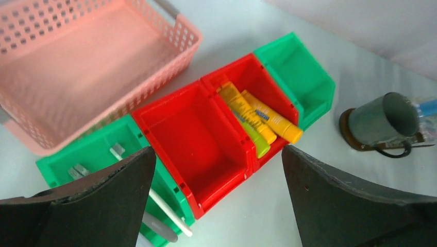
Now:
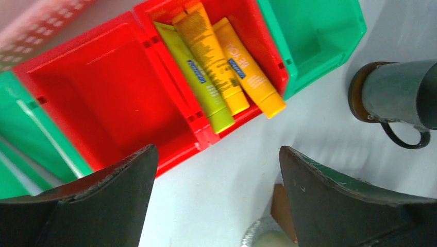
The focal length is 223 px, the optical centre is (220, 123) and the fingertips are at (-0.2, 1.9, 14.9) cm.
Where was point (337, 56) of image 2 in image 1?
[323, 104]
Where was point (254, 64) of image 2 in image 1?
[272, 110]
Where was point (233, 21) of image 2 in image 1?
[250, 91]
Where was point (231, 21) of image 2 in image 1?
[249, 91]
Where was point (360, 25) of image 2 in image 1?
[331, 81]
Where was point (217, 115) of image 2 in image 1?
[258, 141]
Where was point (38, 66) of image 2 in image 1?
[147, 110]
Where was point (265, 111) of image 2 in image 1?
[288, 138]
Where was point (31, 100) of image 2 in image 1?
[140, 132]
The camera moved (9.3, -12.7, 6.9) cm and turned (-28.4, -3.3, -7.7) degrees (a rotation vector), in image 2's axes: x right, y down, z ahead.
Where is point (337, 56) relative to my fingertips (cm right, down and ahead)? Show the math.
Same point in image 1: (323, 104)
Lens distortion: small
Corrected for the turn = (323, 104) rotated by (28.4, 3.3, 7.7) degrees = (369, -6)
Parallax in y = -6 − 56 = -62 px
Pixels from centre = -6 − 123 = -129 px
Depth = (focal length × move down − pixels from centre × move ahead) ÷ parallax = (223 × (-12.7) − (-129) × 6.9) ÷ (-62) = (-2832.1 − (-890.1)) ÷ (-62) = -1942 ÷ (-62) = 31.3 cm
Right of the camera ≈ 16.7 cm
Down from the camera ≈ -9.6 cm
Offset = (right, down, depth) − fingertips = (16.7, -9.6, 31.3) − (-0.2, 1.9, 14.9) = (16.9, -11.5, 16.4) cm
Is that point where the fingertips would close? no
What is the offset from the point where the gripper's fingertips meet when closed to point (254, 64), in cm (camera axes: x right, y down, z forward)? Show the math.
Same point in image 1: (272, 110)
Lens distortion: small
Corrected for the turn = (272, 110) rotated by (28.4, 3.3, 7.7) degrees = (306, -6)
Parallax in y = -6 − 64 = -70 px
Pixels from centre = -6 − 123 = -129 px
Depth = (focal length × move down − pixels from centre × move ahead) ÷ parallax = (223 × (-12.7) − (-129) × 6.9) ÷ (-70) = (-2832.1 − (-890.1)) ÷ (-70) = -1942 ÷ (-70) = 27.7 cm
Right of the camera = (x − centre x) × depth ÷ focal length = (254 − 220) × 27.7 ÷ 223 = 4.2 cm
Down from the camera = (y − centre y) × depth ÷ focal length = (64 − 123) × 27.7 ÷ 223 = -7.3 cm
Offset = (right, down, depth) − fingertips = (4.2, -7.3, 27.7) − (-0.2, 1.9, 14.9) = (4.4, -9.2, 12.8) cm
Is that point where the fingertips would close? no
